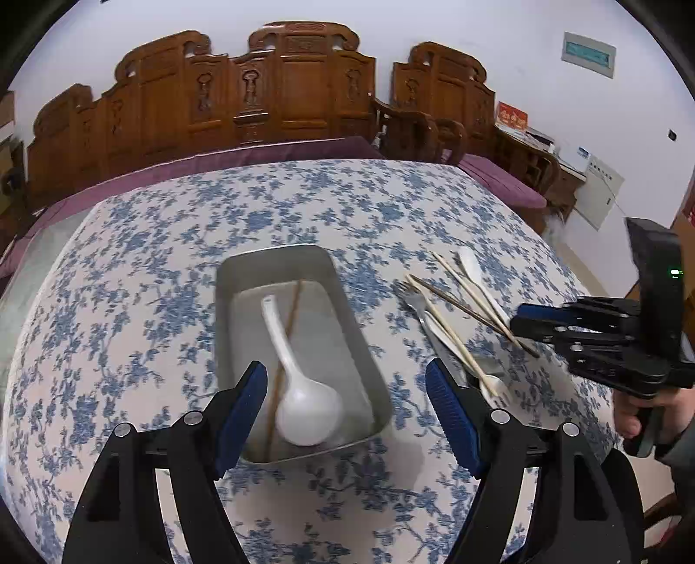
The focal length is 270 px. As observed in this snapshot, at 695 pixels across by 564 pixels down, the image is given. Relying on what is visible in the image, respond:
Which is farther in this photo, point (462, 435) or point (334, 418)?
point (334, 418)

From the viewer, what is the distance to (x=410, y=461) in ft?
0.638

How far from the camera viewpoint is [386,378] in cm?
24.9

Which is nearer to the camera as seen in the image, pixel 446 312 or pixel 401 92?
pixel 446 312

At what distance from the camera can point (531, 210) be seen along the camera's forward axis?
985 millimetres

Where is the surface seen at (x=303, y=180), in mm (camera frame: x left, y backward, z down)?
(92, -526, -245)

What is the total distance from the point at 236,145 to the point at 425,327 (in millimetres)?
1186

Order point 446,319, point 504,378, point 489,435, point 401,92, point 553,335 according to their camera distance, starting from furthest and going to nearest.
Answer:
1. point 401,92
2. point 446,319
3. point 504,378
4. point 553,335
5. point 489,435

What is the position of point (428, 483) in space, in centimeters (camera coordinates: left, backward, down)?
(-7.0, -18.0, 16.1)

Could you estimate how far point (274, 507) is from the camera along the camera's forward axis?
0.514 feet

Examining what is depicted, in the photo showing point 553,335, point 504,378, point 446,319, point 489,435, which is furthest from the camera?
point 446,319

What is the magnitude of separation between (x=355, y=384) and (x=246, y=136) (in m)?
1.210

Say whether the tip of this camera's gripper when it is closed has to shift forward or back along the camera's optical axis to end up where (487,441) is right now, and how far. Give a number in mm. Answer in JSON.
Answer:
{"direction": "back", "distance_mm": 69}

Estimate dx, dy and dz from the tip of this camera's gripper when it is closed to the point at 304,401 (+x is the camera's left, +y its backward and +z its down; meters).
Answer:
(0.034, -0.072, 0.051)

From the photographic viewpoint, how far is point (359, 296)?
0.319m

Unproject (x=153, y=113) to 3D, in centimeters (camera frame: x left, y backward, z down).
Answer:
(90.4, -77.6, -85.5)

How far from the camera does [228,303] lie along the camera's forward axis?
281 mm

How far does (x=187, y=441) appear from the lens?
6.2 cm

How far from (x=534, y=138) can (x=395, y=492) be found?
2.041 metres

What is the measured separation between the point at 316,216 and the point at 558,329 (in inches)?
14.90

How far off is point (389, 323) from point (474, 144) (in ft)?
5.099

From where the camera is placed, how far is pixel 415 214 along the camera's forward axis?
1.533 ft

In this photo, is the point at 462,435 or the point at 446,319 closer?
the point at 462,435

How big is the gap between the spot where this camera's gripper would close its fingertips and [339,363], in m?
0.129

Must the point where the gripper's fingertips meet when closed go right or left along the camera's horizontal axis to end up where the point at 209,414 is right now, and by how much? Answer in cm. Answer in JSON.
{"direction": "left", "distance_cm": 4.8}

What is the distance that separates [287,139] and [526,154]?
1.260 metres

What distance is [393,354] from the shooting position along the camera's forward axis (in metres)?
0.268
